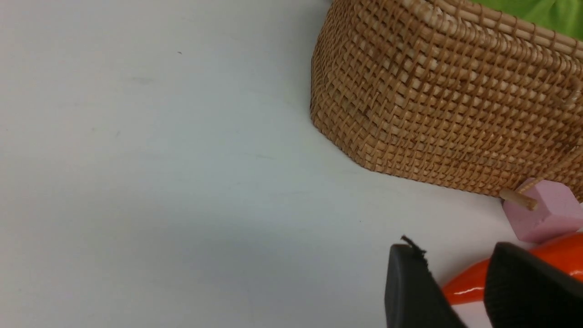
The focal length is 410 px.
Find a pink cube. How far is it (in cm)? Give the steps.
Position in the image: (539, 224)
Edges: (532, 187), (556, 236)
Size in the image = sqrt((556 - 532)**2 + (236 - 187)**2) = 55 px
Actual size ~ 3.8 cm
Distance = focal length * actual size / size in the image = 410 * 3.8 / 55 = 28.3 cm
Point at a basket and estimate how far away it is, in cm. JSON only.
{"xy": [446, 104], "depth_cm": 26.7}
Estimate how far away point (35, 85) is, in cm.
27.3
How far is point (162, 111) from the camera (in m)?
0.29
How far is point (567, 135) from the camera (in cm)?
28.6
